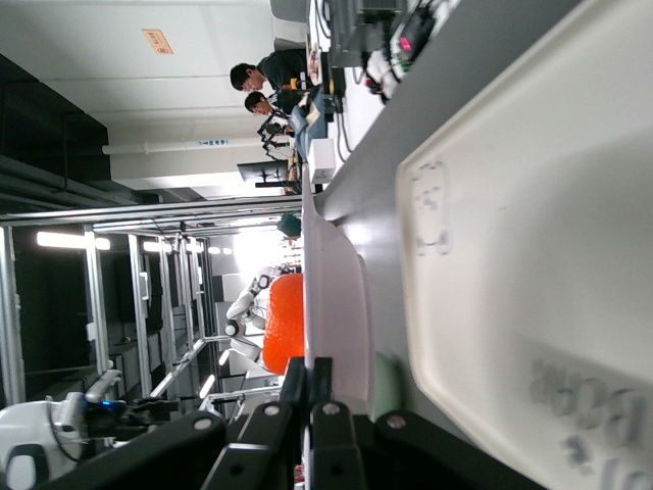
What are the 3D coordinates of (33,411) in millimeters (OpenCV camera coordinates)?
(-612, 342, 807)

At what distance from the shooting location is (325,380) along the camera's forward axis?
13.9 cm

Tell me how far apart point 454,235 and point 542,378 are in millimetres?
144

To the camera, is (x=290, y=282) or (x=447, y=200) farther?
(x=447, y=200)

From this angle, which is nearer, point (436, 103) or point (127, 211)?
point (436, 103)

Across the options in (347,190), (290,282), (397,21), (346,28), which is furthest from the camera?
(347,190)

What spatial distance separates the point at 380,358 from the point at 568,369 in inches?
16.51

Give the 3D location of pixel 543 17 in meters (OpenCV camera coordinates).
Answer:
(0.122, -0.131, 0.224)

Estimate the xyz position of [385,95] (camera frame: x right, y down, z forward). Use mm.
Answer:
(79, -216, 564)

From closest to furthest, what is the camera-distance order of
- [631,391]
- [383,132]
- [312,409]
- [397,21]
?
[312,409], [631,391], [397,21], [383,132]

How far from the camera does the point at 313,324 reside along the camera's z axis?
0.548 ft

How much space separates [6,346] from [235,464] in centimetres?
170.1

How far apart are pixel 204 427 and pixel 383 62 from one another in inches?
20.79

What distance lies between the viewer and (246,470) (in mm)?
87

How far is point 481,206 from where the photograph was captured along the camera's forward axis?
0.304 m

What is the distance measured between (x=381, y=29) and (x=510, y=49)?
0.889 feet

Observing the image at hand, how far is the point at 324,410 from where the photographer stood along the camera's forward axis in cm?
11.7

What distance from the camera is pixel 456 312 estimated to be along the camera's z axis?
362 millimetres

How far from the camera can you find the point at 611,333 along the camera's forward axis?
0.622 ft

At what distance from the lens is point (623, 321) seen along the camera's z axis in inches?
7.17

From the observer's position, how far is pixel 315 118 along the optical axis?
1.225 meters

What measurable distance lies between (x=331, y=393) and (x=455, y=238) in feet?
0.830

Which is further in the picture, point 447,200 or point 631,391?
point 447,200
